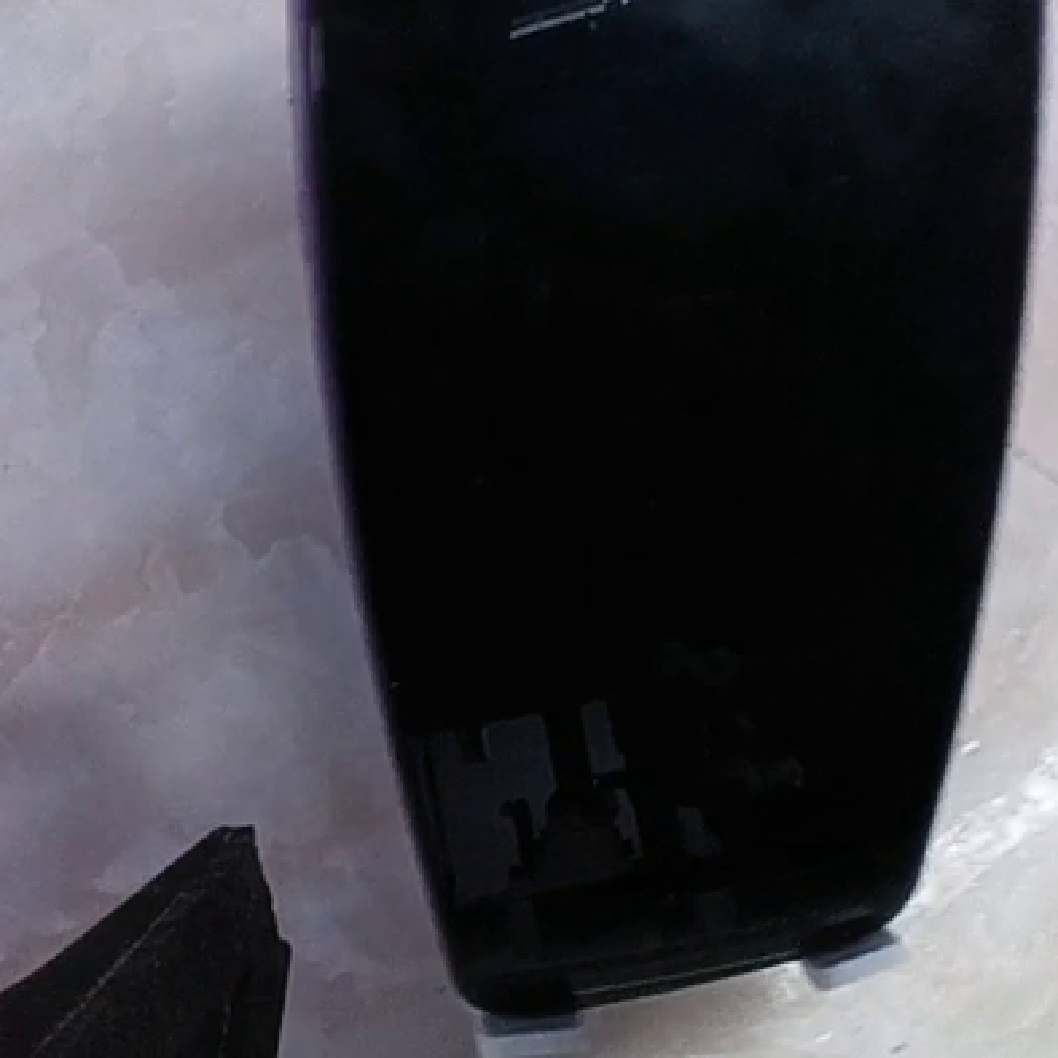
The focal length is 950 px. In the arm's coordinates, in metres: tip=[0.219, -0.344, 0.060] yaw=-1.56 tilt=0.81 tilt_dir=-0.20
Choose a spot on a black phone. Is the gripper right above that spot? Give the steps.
Black phone: pixel (672, 441)
Spot straight below the gripper: (645, 866)
Offset right in the picture ~ -0.003 m
Offset up in the picture ~ 0.045 m
Picture right, in the arm's axes = (cos(yaw), sin(yaw)) = (cos(-1.56), sin(-1.56)) = (0.011, -1.000)
Picture up, in the arm's axes = (-sin(yaw), cos(yaw)) = (1.000, 0.011)
Move = offset right * picture right + offset up * picture up = -0.003 * (0.011, -1.000) + 0.045 * (1.000, 0.011) = (0.045, 0.003) m
New position = tip + move = (0.219, -0.344) + (0.045, 0.003) = (0.264, -0.341) m
Distance to move = sqrt(0.045**2 + 0.003**2) = 0.045 m
Lined up (within 0.02 m)? 0.045 >= 0.02, so no
